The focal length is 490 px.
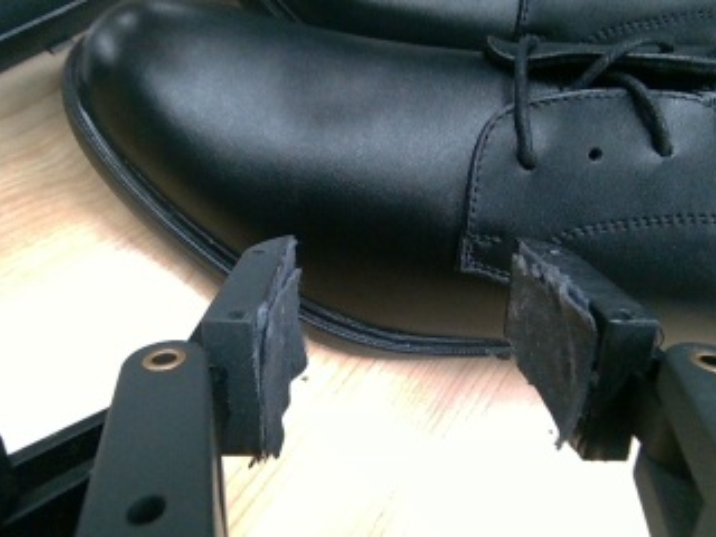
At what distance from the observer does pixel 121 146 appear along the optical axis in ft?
0.507

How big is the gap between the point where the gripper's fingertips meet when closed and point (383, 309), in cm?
5.8

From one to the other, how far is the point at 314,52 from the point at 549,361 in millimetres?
113

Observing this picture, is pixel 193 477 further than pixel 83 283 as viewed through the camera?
No

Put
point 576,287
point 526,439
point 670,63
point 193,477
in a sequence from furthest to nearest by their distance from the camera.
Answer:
point 526,439
point 670,63
point 576,287
point 193,477

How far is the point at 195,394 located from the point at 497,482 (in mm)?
150

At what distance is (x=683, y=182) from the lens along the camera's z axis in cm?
14.6

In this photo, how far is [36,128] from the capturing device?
0.172 m

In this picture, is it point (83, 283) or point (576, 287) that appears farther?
point (83, 283)

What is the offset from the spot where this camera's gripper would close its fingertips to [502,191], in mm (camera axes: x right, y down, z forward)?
(34, -25, 34)

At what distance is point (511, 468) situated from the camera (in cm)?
18.2

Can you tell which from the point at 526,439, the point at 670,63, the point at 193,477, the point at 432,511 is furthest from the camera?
the point at 526,439

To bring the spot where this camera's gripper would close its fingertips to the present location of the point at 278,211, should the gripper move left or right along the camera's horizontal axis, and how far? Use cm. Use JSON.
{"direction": "left", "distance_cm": 3.4}

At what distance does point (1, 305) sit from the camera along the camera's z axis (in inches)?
5.84

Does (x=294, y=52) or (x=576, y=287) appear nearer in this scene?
(x=576, y=287)

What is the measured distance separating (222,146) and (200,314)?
0.190 ft

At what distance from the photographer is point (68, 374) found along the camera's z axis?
0.483 feet

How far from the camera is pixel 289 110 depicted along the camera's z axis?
0.483 feet

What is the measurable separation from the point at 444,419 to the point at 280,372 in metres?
0.109

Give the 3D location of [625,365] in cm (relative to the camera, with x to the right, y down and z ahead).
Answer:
(4.2, 1.5, 7.6)

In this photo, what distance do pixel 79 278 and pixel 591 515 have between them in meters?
0.205

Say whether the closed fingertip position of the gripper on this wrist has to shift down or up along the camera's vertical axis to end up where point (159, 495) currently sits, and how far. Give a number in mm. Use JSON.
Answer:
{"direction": "down", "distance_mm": 21}

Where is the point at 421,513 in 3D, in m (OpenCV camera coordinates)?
(0.022, 0.084, 0.166)

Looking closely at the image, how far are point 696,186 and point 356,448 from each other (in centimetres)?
13.6

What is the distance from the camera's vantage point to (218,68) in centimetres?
14.9

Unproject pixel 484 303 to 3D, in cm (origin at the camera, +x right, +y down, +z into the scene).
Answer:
(4.2, 1.2, 16.2)

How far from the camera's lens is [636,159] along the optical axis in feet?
0.482
